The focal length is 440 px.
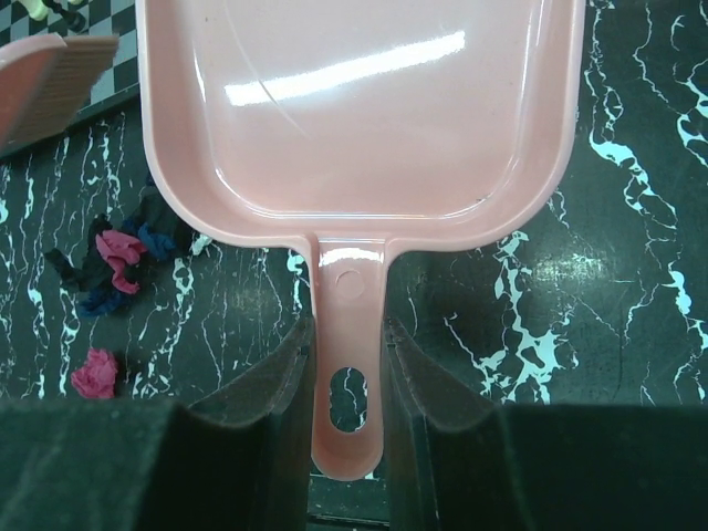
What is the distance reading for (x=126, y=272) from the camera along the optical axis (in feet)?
1.409

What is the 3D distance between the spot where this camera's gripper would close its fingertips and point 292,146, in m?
0.069

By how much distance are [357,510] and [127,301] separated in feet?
1.010

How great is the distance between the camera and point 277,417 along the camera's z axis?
2.65 inches

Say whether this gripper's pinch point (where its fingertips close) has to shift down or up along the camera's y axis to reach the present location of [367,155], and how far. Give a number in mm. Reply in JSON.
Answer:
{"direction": "up", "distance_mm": 61}

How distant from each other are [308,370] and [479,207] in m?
0.089

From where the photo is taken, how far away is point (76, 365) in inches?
18.24

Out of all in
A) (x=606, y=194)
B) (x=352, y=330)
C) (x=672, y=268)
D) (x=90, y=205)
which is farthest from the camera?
(x=90, y=205)

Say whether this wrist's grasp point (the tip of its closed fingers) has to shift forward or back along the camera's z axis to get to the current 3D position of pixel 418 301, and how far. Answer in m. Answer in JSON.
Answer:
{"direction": "forward", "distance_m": 0.195}

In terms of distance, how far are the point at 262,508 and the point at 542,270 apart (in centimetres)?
29.6

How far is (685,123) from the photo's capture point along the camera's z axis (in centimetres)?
29.9

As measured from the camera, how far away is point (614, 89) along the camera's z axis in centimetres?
31.8

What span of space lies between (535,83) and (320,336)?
0.110 metres

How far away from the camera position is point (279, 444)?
6.5 centimetres

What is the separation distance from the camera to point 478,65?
0.145m

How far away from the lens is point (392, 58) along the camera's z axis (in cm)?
14.7

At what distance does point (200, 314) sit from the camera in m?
0.416

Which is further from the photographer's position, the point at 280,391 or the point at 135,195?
the point at 135,195

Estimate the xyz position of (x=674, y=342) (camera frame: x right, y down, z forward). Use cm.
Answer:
(20.9, 4.7, 28.0)

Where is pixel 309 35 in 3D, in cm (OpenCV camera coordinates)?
(-1.6, -8.0, 14.8)

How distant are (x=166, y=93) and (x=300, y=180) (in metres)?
0.054

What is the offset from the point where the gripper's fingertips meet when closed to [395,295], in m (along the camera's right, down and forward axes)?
(0.035, 0.001, 0.203)

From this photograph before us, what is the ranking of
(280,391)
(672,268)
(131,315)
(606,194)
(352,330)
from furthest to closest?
1. (131,315)
2. (606,194)
3. (672,268)
4. (352,330)
5. (280,391)

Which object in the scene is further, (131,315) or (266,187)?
(131,315)

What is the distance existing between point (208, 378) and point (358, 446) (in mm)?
293

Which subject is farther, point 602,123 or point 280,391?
point 602,123

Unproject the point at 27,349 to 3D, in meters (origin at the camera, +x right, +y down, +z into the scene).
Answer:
(-0.378, 0.091, 0.494)
